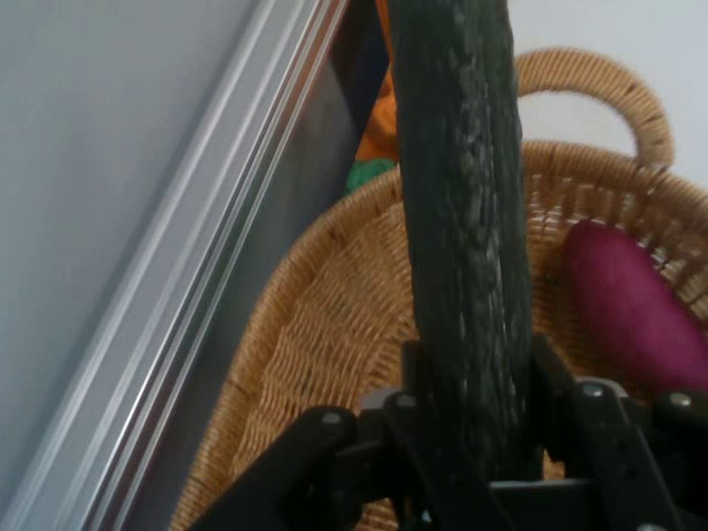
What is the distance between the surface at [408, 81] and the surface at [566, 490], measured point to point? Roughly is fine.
9 centimetres.
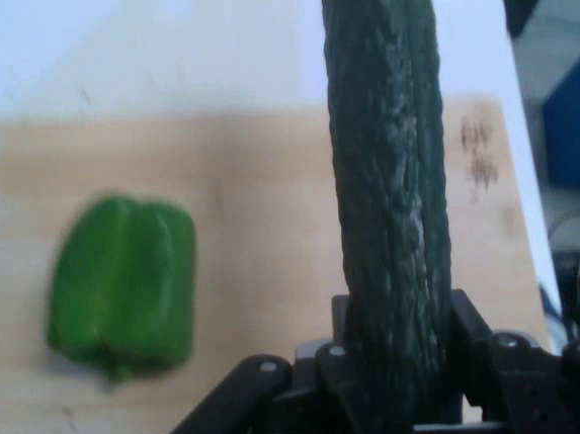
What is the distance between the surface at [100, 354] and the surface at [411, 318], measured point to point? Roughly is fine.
19 centimetres.
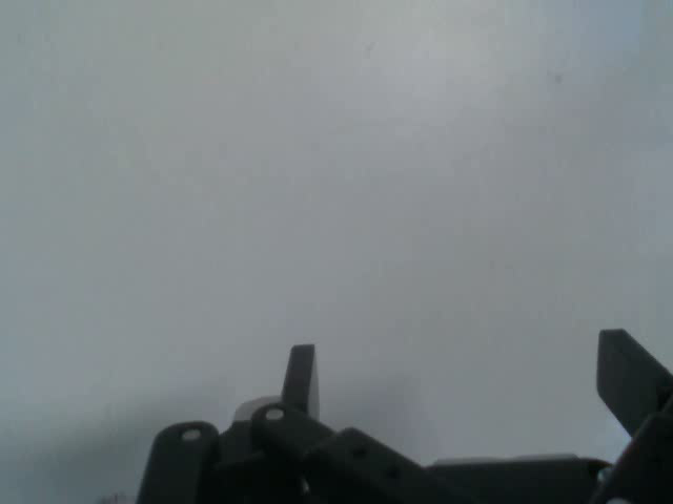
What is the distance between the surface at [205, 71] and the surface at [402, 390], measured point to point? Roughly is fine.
17 centimetres.
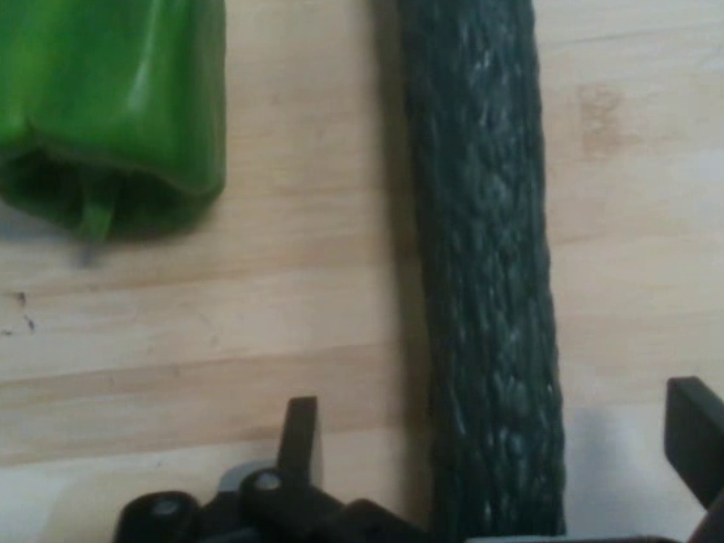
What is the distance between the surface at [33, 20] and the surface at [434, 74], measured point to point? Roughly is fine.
10 centimetres.
